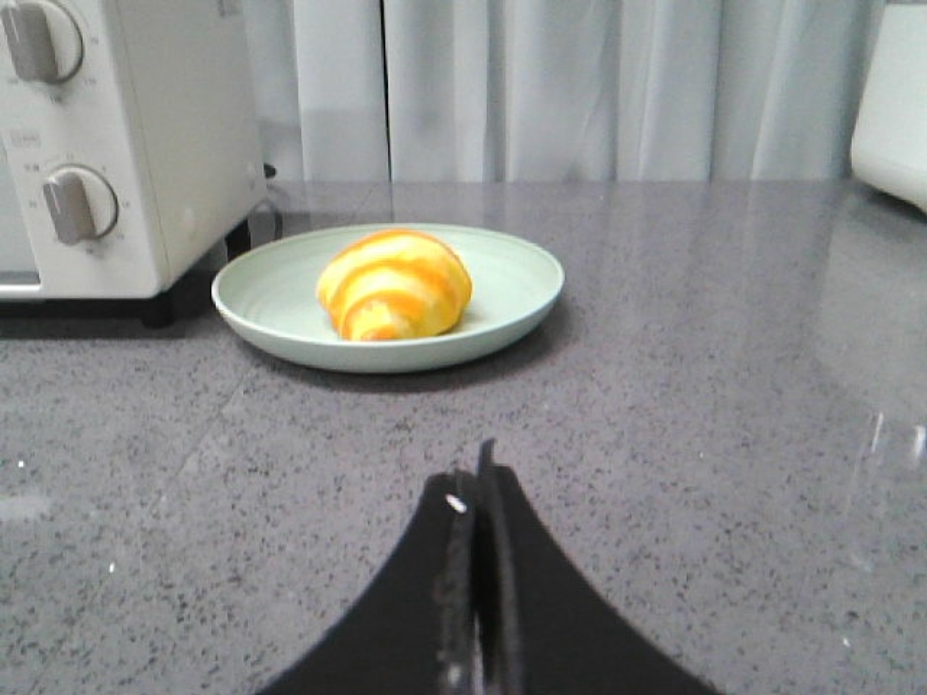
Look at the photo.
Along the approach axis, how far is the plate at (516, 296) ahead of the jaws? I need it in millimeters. 312
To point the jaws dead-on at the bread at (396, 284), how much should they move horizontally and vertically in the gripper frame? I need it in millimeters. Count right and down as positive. [-36, 31]
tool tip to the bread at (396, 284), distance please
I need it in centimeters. 24.4
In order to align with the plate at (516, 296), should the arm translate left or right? right
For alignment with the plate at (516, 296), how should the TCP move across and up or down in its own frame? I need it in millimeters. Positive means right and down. [29, 60]
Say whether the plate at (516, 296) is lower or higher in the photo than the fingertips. higher
